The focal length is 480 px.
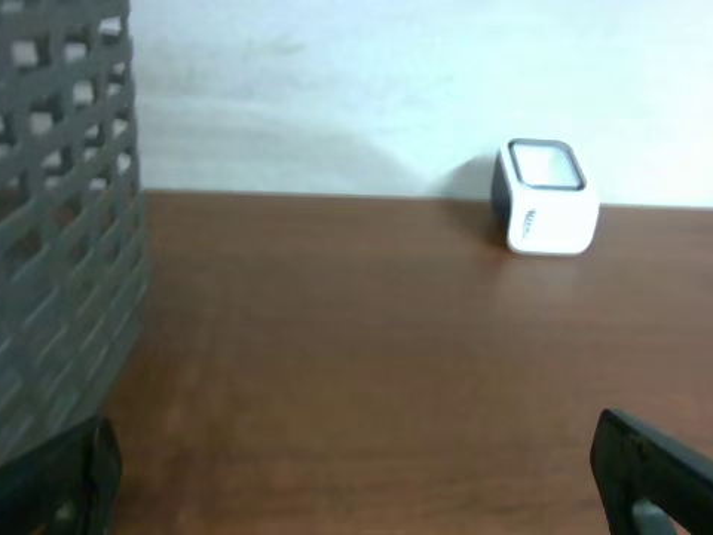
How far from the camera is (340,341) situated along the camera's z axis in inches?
14.92

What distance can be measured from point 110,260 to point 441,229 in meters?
0.363

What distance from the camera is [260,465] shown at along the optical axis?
0.280 meters

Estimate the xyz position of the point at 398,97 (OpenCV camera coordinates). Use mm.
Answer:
(50, -199, 566)

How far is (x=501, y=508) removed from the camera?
0.867ft

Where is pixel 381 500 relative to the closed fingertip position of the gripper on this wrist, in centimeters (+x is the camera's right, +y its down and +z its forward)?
(1.4, 9.5, 17.1)

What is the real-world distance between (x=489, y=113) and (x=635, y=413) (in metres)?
0.380

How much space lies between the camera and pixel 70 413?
0.849ft

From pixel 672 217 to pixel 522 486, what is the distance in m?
0.503

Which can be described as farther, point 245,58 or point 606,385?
point 245,58

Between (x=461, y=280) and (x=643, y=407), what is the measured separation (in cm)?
18.5

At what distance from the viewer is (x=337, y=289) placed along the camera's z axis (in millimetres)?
440

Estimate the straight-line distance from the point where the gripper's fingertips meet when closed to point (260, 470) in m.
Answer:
0.208

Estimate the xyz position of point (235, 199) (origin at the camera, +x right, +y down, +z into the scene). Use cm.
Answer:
(-14.9, -8.3, 59.6)

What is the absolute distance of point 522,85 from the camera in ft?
1.838

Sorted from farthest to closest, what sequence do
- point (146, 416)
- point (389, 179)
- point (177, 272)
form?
point (389, 179), point (177, 272), point (146, 416)

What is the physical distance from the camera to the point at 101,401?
310 mm

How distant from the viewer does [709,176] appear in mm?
625

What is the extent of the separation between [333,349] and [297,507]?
0.427 ft

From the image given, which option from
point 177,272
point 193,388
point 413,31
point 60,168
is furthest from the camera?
point 413,31

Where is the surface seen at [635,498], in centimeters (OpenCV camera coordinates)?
(4.7, 3.9, 8.1)

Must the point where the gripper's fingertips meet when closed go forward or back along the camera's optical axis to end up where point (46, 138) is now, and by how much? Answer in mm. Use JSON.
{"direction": "forward", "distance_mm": 115}

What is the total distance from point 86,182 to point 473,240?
1.285ft

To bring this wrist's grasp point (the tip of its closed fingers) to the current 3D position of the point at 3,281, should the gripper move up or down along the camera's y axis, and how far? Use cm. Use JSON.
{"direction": "up", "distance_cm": 2.8}

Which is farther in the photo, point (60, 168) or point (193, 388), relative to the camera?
point (193, 388)

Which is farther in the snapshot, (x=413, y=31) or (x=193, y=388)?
(x=413, y=31)

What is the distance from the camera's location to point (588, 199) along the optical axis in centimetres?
49.1
